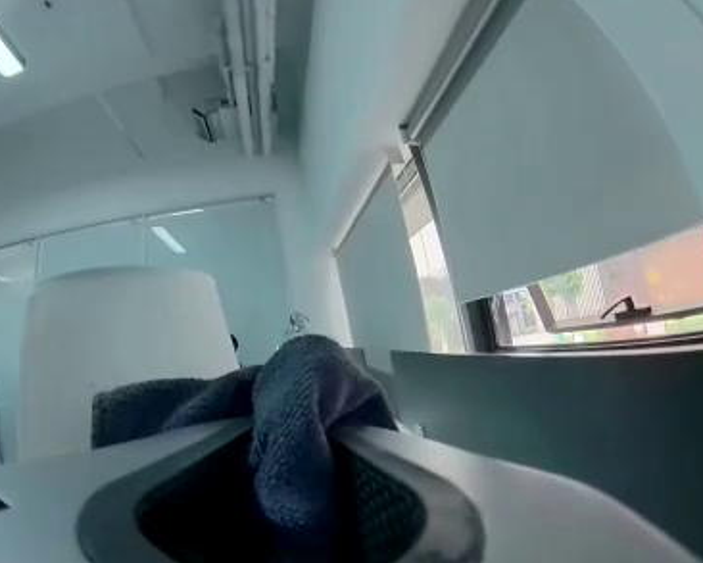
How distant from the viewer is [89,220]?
215.4 cm

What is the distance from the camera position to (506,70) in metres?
0.58

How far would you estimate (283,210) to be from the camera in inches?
103.95

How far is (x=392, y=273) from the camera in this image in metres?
1.35

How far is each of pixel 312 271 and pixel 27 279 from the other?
3.08 metres

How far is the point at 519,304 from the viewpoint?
3.608 ft

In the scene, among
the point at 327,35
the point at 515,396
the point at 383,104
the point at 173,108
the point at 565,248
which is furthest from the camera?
the point at 173,108

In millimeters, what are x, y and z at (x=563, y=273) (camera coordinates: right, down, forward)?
(461, -17, 582)

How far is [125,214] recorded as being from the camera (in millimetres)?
2264

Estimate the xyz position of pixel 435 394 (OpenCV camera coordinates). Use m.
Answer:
(0.205, 0.268, 0.675)

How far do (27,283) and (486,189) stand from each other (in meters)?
3.90

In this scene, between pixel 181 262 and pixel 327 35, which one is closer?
pixel 327 35

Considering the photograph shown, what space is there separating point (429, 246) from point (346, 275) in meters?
1.15

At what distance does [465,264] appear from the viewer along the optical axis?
0.93m

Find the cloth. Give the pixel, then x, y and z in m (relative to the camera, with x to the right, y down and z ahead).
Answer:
(302, 433), at (-0.013, 0.043, 0.075)

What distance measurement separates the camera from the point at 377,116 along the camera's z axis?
0.99 meters

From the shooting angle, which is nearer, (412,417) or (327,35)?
(412,417)

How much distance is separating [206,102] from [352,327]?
8.309ft
